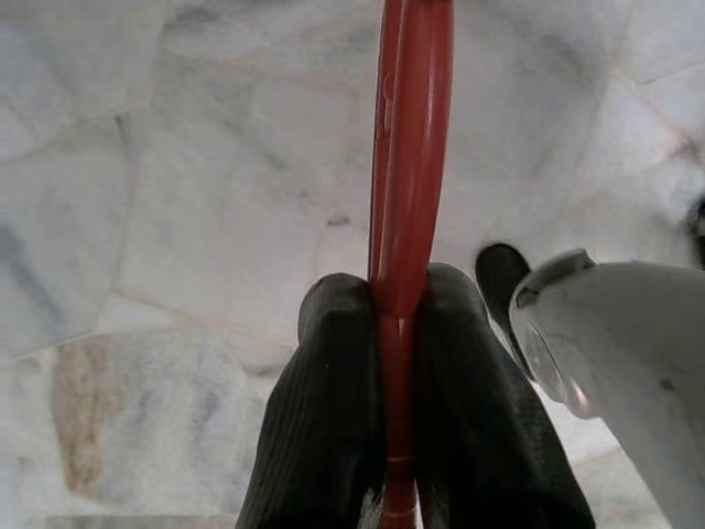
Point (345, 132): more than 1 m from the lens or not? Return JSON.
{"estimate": false}
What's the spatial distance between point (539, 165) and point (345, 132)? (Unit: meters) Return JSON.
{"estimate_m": 0.265}
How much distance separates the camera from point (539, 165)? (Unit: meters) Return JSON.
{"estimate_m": 0.589}
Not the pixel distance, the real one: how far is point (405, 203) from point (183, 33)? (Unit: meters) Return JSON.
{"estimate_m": 0.708}
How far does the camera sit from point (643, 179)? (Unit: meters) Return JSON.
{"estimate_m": 0.573}
